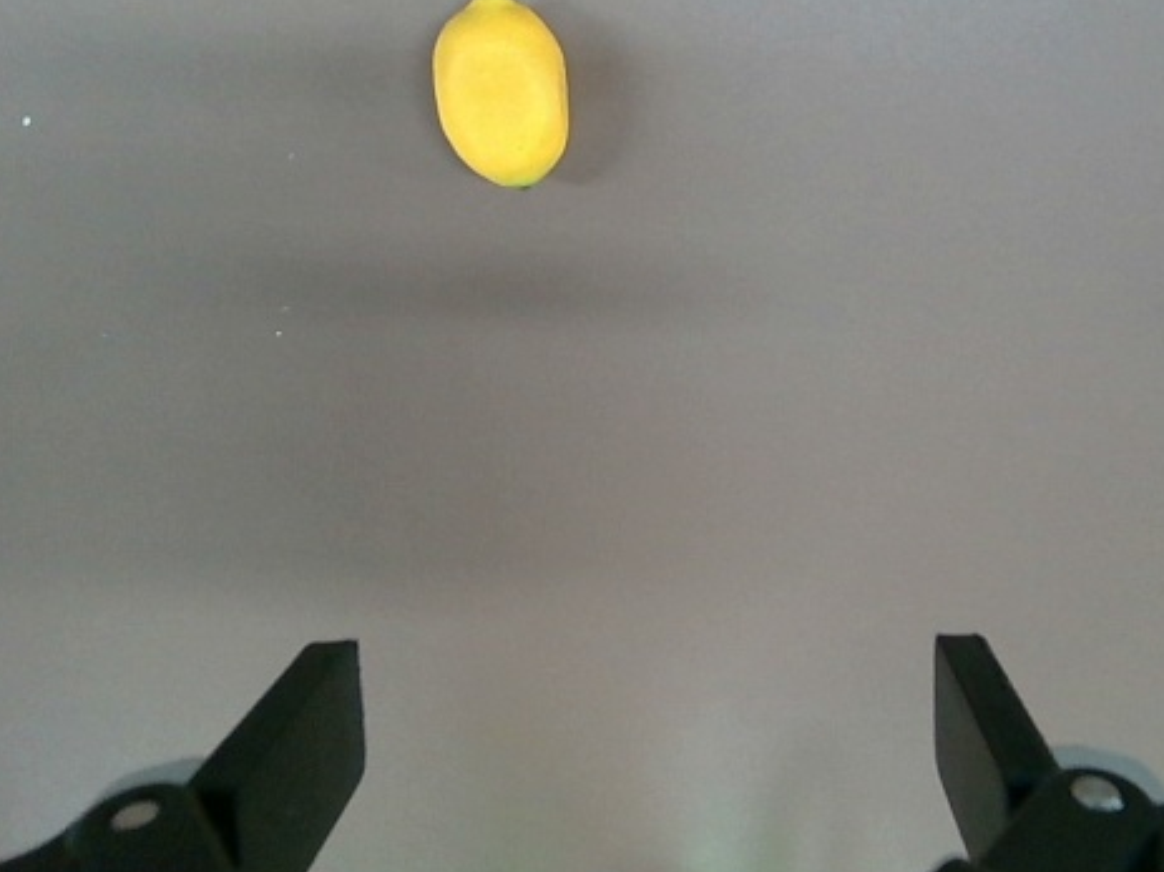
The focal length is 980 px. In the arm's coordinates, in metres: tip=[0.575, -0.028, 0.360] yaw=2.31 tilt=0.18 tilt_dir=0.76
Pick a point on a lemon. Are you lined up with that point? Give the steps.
Lemon: pixel (496, 56)
Where the gripper would land: (681, 212)
Gap right in the picture: about -0.079 m
Gap up in the picture: about 0.084 m
Picture right, in the arm's axes = (cos(yaw), sin(yaw)) = (cos(2.31), sin(2.31)) = (-0.674, 0.739)
Picture up, in the arm's axes = (-sin(yaw), cos(yaw)) = (-0.739, -0.674)
Move = gap right * picture right + gap up * picture up = -0.079 * (-0.674, 0.739) + 0.084 * (-0.739, -0.674) = (-0.009, -0.115) m
Target = tip + move = (0.575, -0.028) + (-0.009, -0.115) = (0.566, -0.143) m
Length of the move = sqrt((-0.009)^2 + (-0.115)^2) = 0.115 m
Lined up (within 0.02 m)? 0.115 >= 0.02, so no
